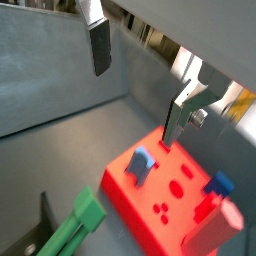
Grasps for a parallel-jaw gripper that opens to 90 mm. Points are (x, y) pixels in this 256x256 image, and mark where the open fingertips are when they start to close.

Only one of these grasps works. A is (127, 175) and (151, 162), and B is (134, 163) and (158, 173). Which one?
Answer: A

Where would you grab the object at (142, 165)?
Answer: [[125, 152], [151, 188]]

